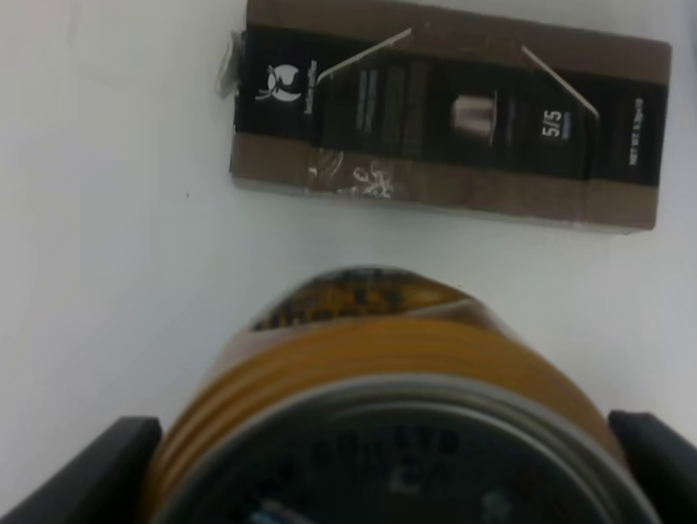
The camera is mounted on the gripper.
[request] how far between the point at column 388, row 171 and the point at column 462, row 87
Use cm. Answer in JSON.
[reply] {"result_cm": 3.9}
[request] Which has the lower depth value, the point at column 539, row 71 or the point at column 238, row 503? Answer in JSON.
[reply] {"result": "point at column 238, row 503"}
[request] Which one is closer to the lens, the point at column 388, row 171 or the point at column 513, row 460, in this image? Answer in JSON.
[reply] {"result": "point at column 513, row 460"}
[request] Camera distance of the point at column 675, row 245, in cm? Answer in JSON.
[reply] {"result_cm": 31.8}
[request] Depth of the point at column 179, row 344 from the viewer, in cm? Answer in JSON.
[reply] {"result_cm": 29.8}
